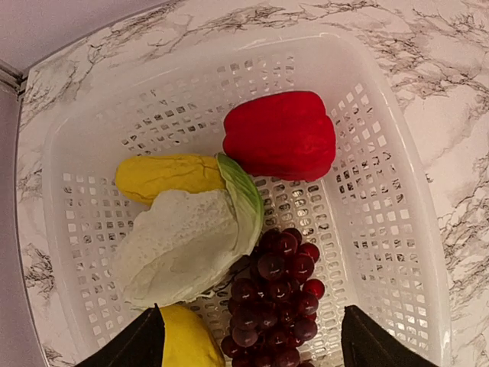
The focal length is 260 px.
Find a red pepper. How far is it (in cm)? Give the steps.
Position in the image: (281, 136)
Endpoints: (225, 136), (335, 136)
Size in the image = 335 - 225 = 110 px
True size ≈ 8.7 cm
Distance from the camera = focal length * true size / size in the image = 260 * 8.7 / 110 = 20.6 cm
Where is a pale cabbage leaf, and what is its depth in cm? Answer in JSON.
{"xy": [183, 245], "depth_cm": 13.6}
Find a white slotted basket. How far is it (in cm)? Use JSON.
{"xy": [382, 191], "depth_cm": 16.8}
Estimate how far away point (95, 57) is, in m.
0.296
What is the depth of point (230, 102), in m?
0.204
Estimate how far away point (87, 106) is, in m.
0.166
